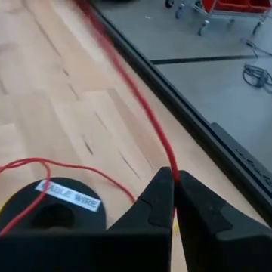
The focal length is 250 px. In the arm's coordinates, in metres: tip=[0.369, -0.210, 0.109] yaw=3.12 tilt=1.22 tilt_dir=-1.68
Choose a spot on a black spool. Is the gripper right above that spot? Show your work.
Black spool: at (53, 211)
Spot straight below the gripper: (128, 271)
Error right in the picture ≈ -0.059 m
Error up in the picture ≈ 0.020 m
Picture right, in the arm's axes = (cos(yaw), sin(yaw)) = (cos(3.12), sin(3.12)) = (-1.000, 0.022)
Picture up, in the arm's axes = (-sin(yaw), cos(yaw)) = (-0.022, -1.000)
Move = error right × picture right + error up × picture up = -0.059 × (-1.000, 0.022) + 0.020 × (-0.022, -1.000) = (0.059, -0.021) m
New position = tip + move = (0.369, -0.210) + (0.059, -0.021) = (0.428, -0.231) m
Length of the move = √(0.059² + (-0.021)²) = 0.063 m
Lined up (within 0.02 m)? 0.063 ≥ 0.02, so no
